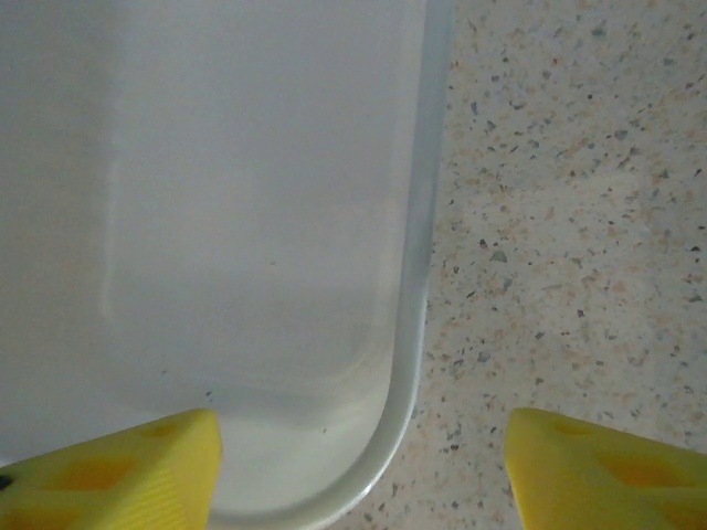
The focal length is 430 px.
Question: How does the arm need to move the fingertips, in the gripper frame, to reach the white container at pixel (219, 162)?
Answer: left 5.7 centimeters; up 3.3 centimeters; forward 10.9 centimeters

